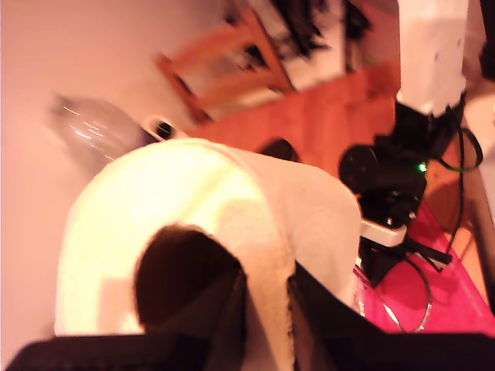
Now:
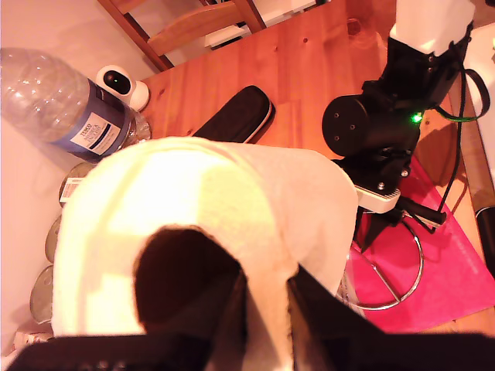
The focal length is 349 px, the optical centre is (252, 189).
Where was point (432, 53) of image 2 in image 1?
[431, 115]
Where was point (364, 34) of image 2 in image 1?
[382, 101]
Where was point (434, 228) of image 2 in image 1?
[441, 268]
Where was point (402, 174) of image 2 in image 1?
[410, 215]
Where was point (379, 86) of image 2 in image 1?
[388, 139]
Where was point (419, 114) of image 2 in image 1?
[423, 164]
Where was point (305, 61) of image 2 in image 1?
[328, 120]
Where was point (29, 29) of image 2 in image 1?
[96, 81]
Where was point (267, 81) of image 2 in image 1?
[294, 136]
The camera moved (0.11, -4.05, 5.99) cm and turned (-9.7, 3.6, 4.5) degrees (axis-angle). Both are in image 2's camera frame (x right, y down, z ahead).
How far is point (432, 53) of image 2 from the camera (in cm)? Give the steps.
In image 1: (431, 115)
Lens distortion: small
Without the rotation = (431, 115) rotated by (9.7, -3.6, -4.5) degrees = (404, 40)
Shift in x = 404 − 432 = -28 px
Pixels from centre = 404 − 252 = 152 px
Depth = (focal length × move right − pixels from centre × move ahead) ÷ shift = (349 × 0.11 − 152 × 5.99) ÷ (-28) = (38.39 − 910.48) ÷ (-28) = -872.09 ÷ (-28) = 31.1 cm
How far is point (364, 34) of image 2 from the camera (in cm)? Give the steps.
In image 1: (382, 101)
Lens distortion: small
Without the rotation = (382, 101) rotated by (9.7, -3.6, -4.5) degrees = (355, 28)
Shift in x = 355 − 364 = -9 px, too small to triangulate
Depth by eye ≈ 61.6 cm
